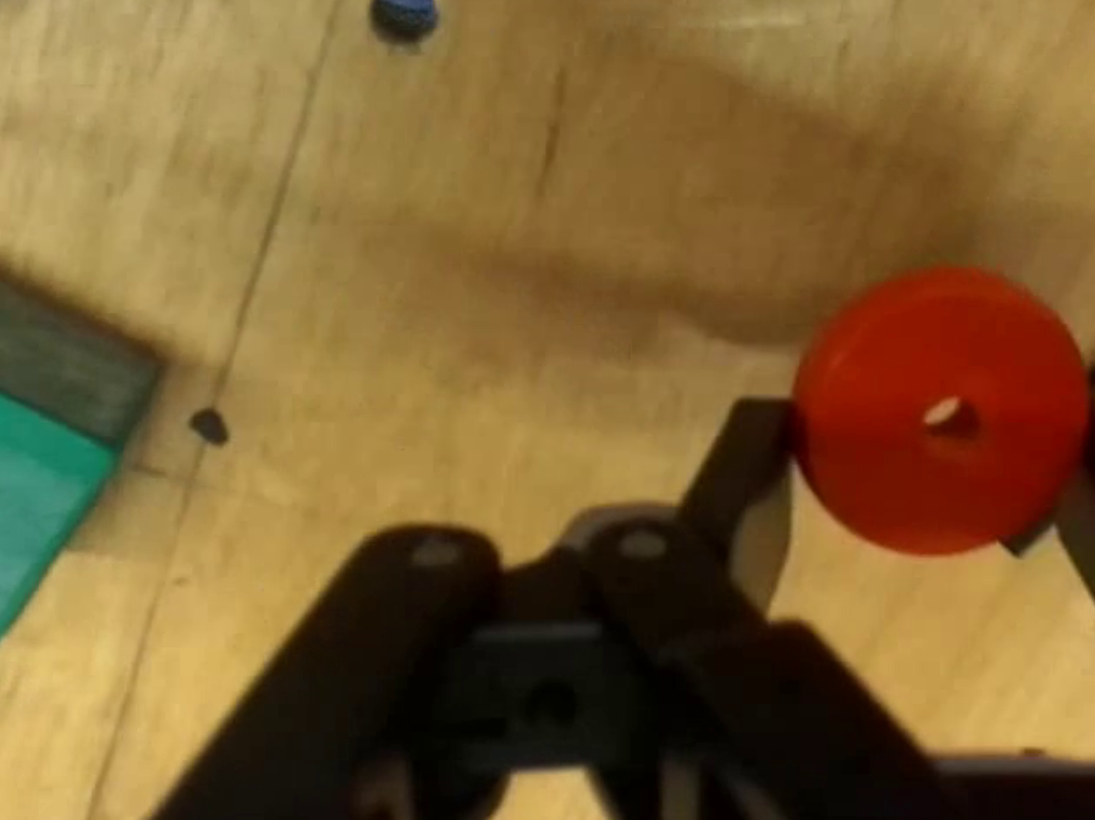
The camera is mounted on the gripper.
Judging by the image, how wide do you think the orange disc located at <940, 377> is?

1.4 in wide.

